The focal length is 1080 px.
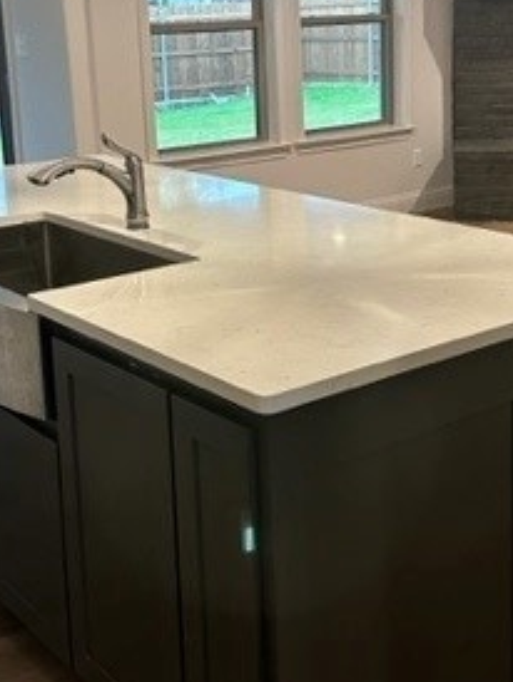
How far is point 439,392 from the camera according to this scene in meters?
1.84

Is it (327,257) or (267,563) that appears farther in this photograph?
(327,257)

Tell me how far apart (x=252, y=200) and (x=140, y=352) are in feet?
4.42

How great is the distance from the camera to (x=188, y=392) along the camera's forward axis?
71.1 inches

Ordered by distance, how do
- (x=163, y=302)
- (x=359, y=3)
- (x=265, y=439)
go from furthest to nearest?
1. (x=359, y=3)
2. (x=163, y=302)
3. (x=265, y=439)

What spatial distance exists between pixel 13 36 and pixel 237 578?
4758mm

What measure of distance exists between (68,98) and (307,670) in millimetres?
4301

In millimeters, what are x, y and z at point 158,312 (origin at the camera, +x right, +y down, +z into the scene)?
(-182, -56, 2036)

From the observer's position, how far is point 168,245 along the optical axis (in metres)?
2.61

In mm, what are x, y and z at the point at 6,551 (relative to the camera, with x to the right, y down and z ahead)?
(-570, 473, 2587)

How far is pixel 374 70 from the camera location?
690cm

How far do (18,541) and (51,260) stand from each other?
3.10ft

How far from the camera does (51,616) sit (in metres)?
2.44

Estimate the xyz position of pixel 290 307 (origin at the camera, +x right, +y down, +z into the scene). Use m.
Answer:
(0.06, -0.06, 2.04)

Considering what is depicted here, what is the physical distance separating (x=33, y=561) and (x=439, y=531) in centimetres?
98

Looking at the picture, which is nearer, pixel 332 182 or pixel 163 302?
pixel 163 302

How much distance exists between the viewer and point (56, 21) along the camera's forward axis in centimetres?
550

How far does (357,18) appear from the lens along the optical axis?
6.66 meters

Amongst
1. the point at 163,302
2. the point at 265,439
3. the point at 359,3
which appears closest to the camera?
the point at 265,439

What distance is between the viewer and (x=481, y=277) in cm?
216

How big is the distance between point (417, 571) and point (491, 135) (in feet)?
18.2

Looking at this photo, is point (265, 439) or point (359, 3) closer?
point (265, 439)

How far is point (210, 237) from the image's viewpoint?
8.73 ft
